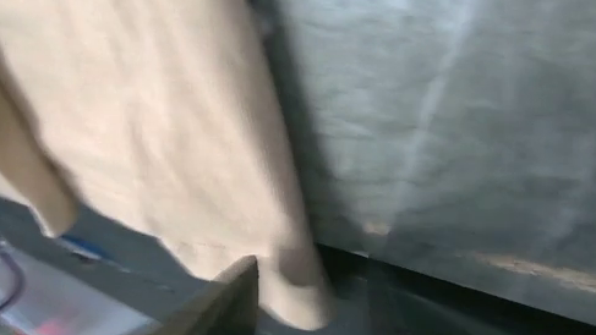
The along-axis distance from the fingertips to the tan cloth seen at (96, 67) works out to 5.7 cm.
Compared with the fingertips, the tan cloth seen at (96, 67) sits off to the side by 7.3 cm to the left.
